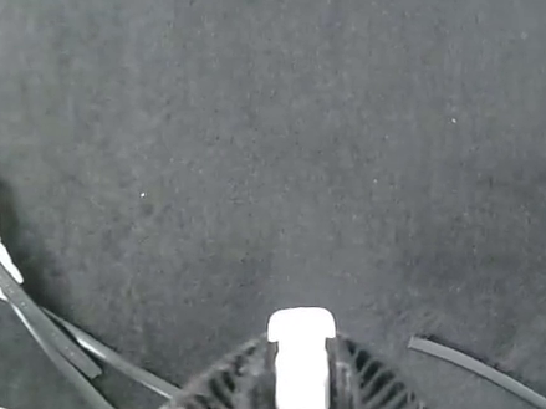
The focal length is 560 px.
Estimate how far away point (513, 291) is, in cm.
19.7
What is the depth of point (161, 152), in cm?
18.5
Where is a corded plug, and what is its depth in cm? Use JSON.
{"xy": [300, 389], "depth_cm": 11.9}
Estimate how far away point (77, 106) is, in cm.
18.2
